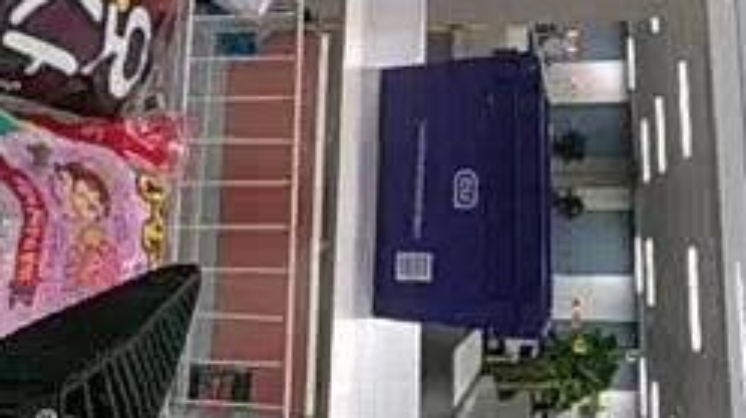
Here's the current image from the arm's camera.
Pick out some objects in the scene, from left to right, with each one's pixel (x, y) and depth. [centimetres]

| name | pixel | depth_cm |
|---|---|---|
| dark blue box | [464, 151] | 124.9 |
| green potted plant | [573, 368] | 801.4 |

